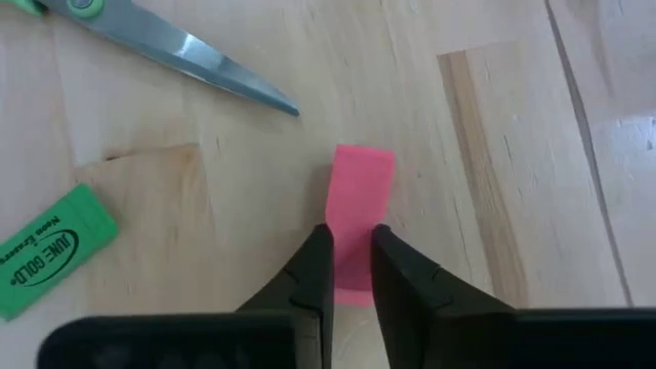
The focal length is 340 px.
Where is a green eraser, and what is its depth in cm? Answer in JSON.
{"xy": [72, 231], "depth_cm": 10.6}
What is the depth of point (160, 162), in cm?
10.8
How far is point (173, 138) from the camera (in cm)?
10.9
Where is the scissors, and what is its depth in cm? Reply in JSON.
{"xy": [115, 18], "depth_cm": 10.7}
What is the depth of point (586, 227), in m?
0.110
